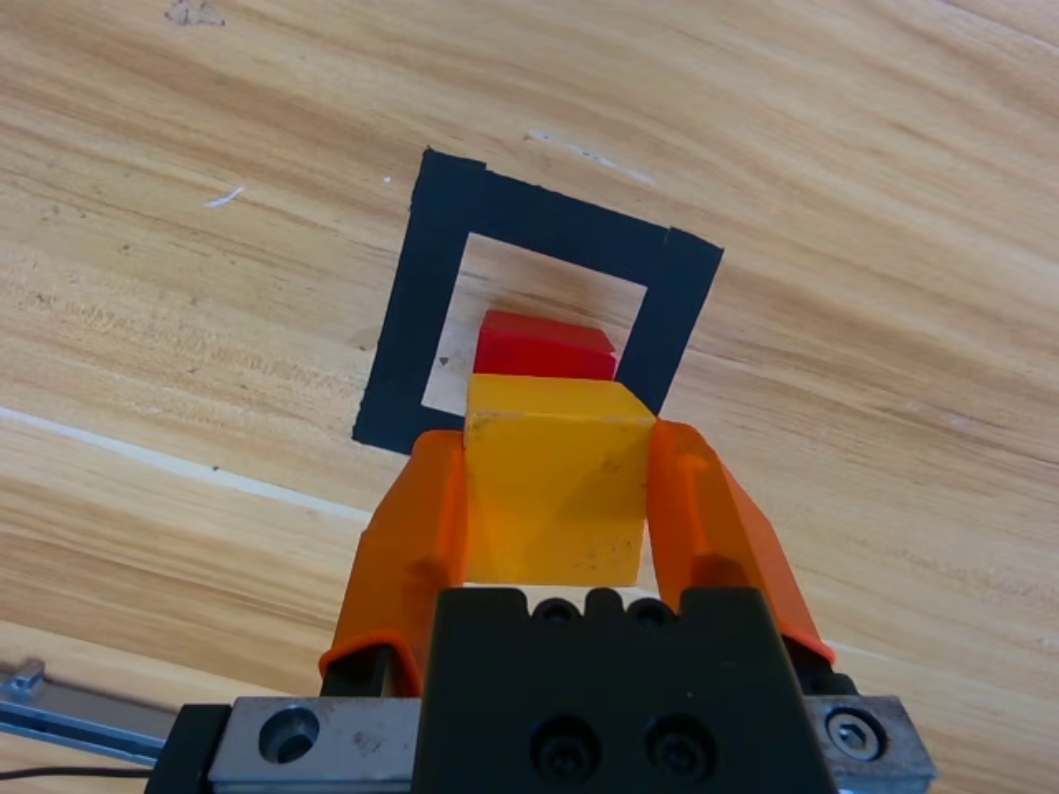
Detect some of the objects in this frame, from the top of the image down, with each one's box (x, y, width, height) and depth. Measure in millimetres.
1. black square tape frame: [352, 151, 371, 302]; 210 mm
2. red block: [473, 309, 144, 71]; 180 mm
3. metal rail: [0, 660, 175, 106]; 255 mm

